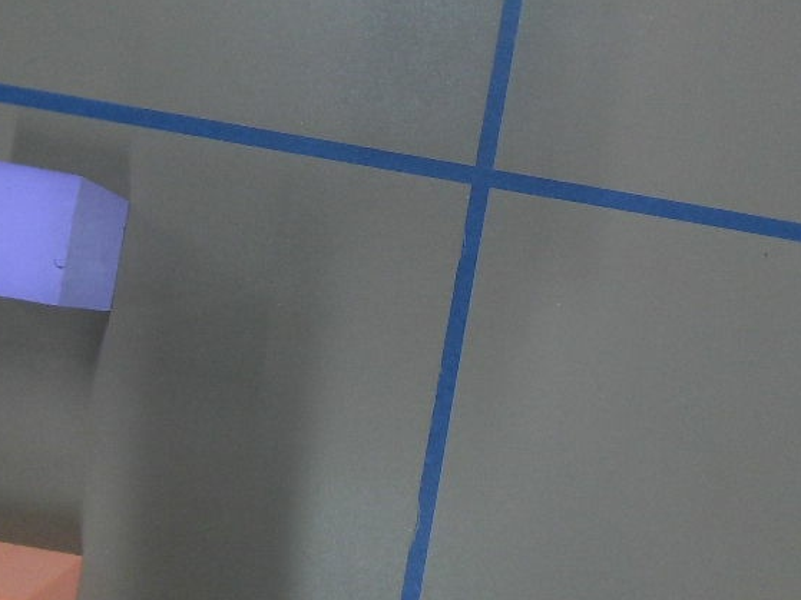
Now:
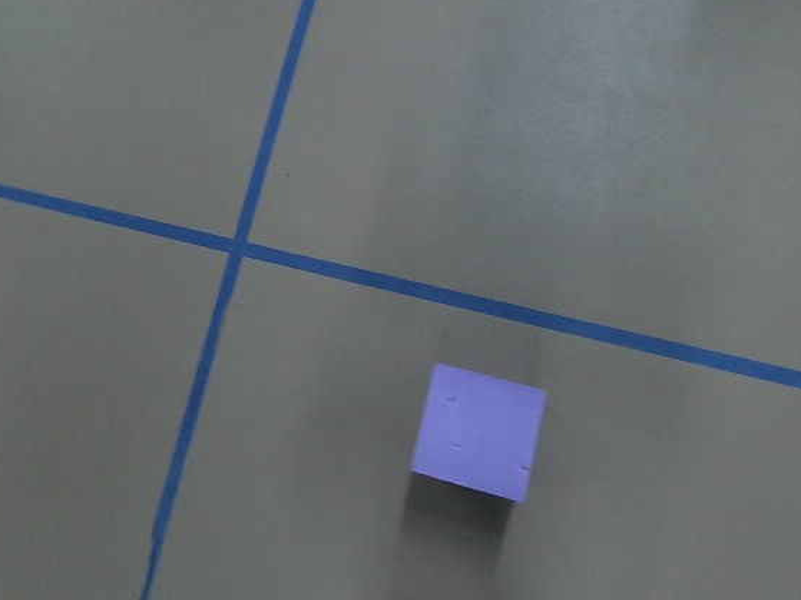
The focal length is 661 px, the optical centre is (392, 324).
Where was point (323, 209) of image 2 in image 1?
out of view
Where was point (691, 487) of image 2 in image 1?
[298, 291]
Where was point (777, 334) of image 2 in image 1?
[384, 120]
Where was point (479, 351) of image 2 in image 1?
[60, 157]
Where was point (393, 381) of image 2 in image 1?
out of view
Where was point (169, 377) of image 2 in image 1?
out of view
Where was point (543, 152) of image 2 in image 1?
out of view
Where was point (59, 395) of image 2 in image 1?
out of view
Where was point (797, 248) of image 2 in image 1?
[404, 25]
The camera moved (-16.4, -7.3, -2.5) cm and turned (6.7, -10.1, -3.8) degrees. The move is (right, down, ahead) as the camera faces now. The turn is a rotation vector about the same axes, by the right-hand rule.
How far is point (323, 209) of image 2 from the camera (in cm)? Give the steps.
Same point in image 1: out of view, so can't triangulate
Depth by eye ≈ 44.8 cm
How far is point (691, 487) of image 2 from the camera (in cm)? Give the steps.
Same point in image 1: (298, 291)
Lens distortion: small
With the camera's turn undone = (298, 291) rotated by (-6.7, 10.1, 3.8) degrees = (415, 366)
Parallax in x = 415 − 691 = -276 px
Pixels from centre = 415 − 392 = 23 px
Depth = (focal length × move right − pixels from centre × move ahead) / parallax = (661 × (-16.4) − 23 × (-2.5)) / (-276) = (-10840.4 − (-57.5)) / (-276) = -10782.9 / (-276) = 39.1 cm
